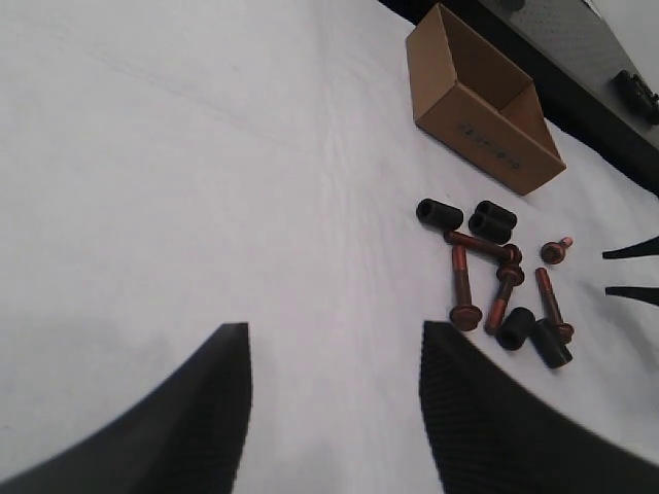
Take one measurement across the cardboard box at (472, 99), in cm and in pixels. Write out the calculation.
True span ≈ 19.9 cm
Opposite edges: (407, 46), (560, 172)
Span in the image = sqrt((560 - 407)^2 + (172 - 46)^2) = 198 px
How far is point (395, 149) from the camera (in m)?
0.411
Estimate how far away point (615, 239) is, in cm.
61.6
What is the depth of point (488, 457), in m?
0.076
